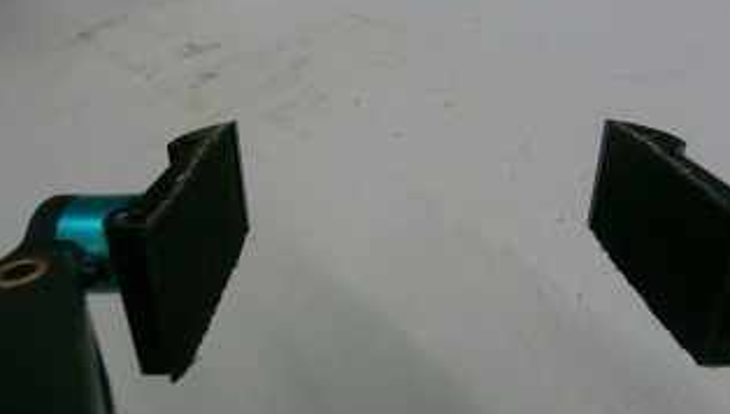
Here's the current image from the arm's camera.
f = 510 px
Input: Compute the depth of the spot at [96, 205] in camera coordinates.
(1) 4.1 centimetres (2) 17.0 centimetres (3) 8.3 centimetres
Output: 3
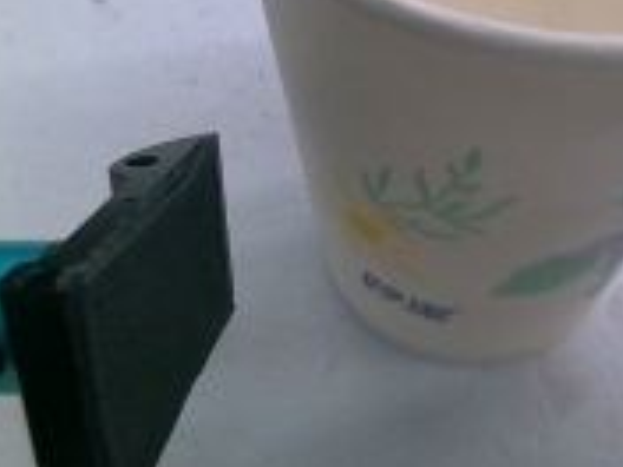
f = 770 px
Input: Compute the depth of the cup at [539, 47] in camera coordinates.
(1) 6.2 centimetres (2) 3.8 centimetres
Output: 1
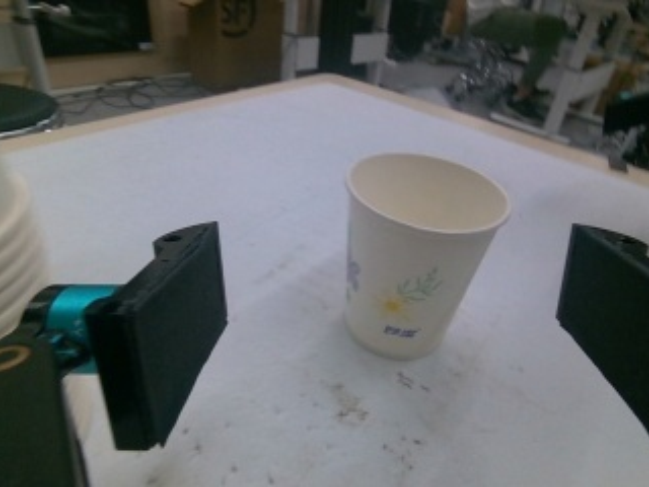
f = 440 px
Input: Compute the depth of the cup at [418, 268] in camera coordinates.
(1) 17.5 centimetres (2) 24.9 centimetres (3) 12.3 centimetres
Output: 1
